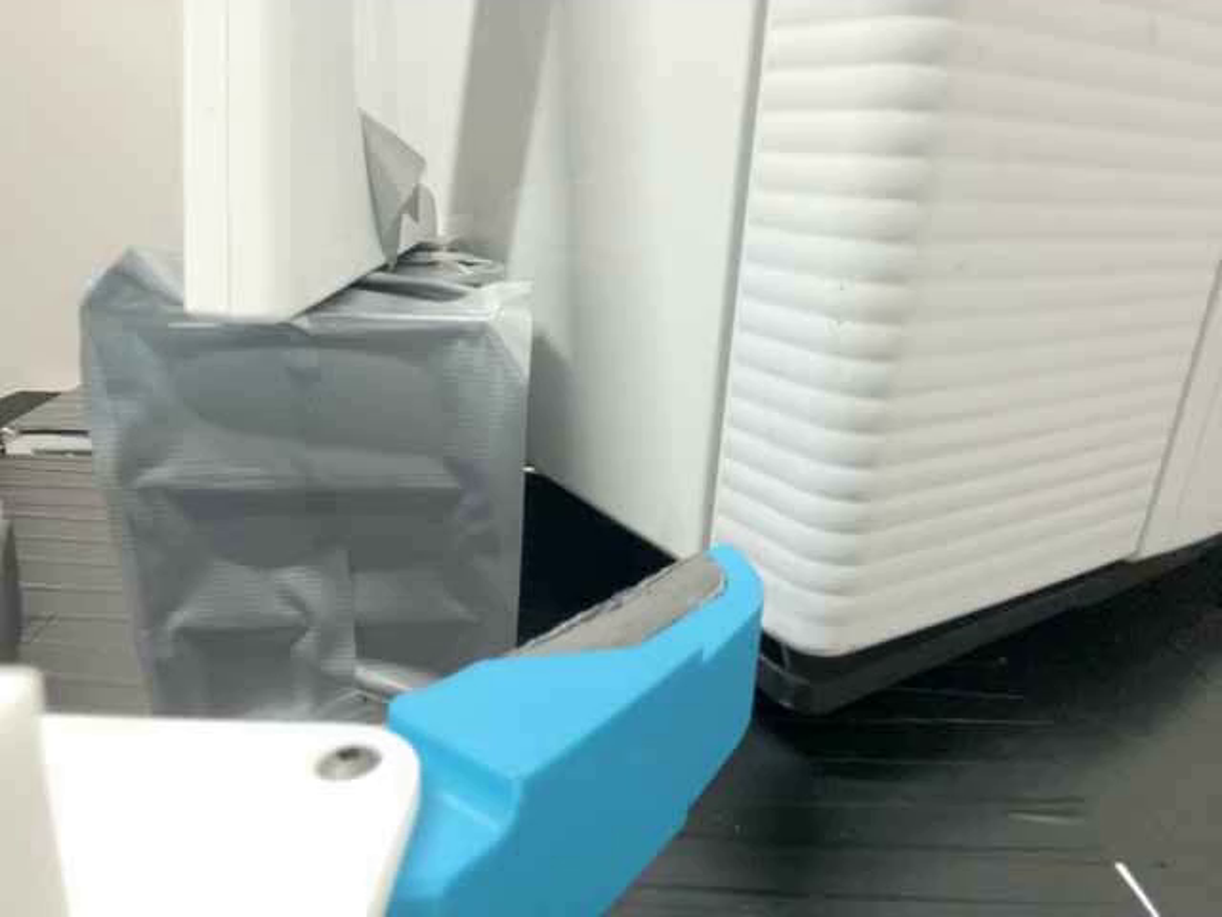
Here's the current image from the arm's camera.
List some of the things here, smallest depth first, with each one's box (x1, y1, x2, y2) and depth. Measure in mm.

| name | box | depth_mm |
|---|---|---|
| white ribbed plastic cabinet | [531, 0, 1222, 655] | 163 |
| gray duct tape block | [82, 252, 531, 716] | 193 |

